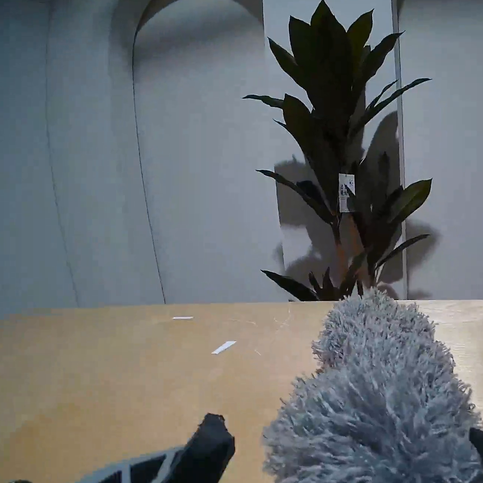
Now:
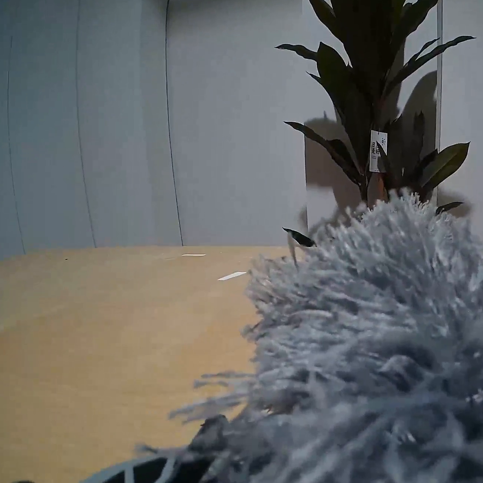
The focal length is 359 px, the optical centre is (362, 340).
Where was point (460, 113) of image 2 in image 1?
[422, 147]
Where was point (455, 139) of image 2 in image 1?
[418, 175]
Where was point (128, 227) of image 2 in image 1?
[107, 274]
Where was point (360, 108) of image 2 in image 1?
[327, 153]
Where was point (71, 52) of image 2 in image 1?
[40, 103]
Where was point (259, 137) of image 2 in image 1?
[231, 181]
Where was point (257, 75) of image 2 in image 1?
[225, 121]
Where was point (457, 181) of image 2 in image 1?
[424, 212]
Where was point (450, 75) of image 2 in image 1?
[410, 113]
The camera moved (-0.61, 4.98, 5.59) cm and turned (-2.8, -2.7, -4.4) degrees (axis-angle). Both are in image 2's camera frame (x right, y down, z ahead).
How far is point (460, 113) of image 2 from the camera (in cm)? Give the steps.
Match in image 1: (422, 147)
Lens distortion: too large to triangulate
Estimated depth ≈ 131.8 cm
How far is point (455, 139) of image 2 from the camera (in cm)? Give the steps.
Match in image 1: (418, 175)
Lens distortion: too large to triangulate
Estimated depth ≈ 135.7 cm
